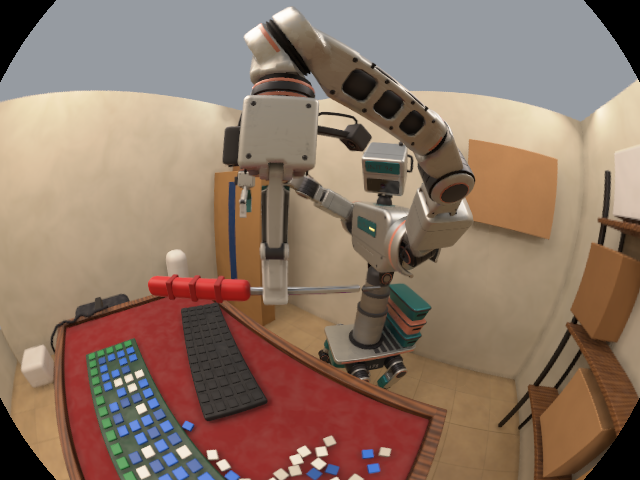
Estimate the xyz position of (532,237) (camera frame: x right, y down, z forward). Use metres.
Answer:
(1.488, -0.018, 0.979)

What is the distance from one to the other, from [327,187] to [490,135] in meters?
1.428

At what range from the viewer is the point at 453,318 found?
140.6 cm

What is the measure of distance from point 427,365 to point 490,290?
32.57 inches

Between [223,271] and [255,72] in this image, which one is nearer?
[255,72]

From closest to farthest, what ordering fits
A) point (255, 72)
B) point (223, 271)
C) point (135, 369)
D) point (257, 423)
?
point (255, 72) < point (257, 423) < point (135, 369) < point (223, 271)

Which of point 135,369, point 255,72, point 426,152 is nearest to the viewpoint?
point 255,72

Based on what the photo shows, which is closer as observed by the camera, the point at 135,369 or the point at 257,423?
the point at 257,423

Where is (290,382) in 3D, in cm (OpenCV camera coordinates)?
(-9.7, 46.6, 59.2)

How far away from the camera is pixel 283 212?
0.593 ft

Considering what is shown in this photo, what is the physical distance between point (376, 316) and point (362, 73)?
3.244ft

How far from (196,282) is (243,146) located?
15.2 cm

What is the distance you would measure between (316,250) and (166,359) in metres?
1.632

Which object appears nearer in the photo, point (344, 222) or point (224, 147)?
point (224, 147)

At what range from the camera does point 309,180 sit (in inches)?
38.41

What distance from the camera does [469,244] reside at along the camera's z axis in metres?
1.281

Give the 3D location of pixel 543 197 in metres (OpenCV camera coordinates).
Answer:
(1.454, -0.277, 0.832)

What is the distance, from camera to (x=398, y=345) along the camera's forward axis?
3.381 ft

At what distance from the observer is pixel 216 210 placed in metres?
2.064

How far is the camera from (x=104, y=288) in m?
1.182

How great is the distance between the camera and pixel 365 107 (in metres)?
0.205

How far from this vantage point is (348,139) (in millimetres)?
209

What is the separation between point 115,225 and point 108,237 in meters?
0.124
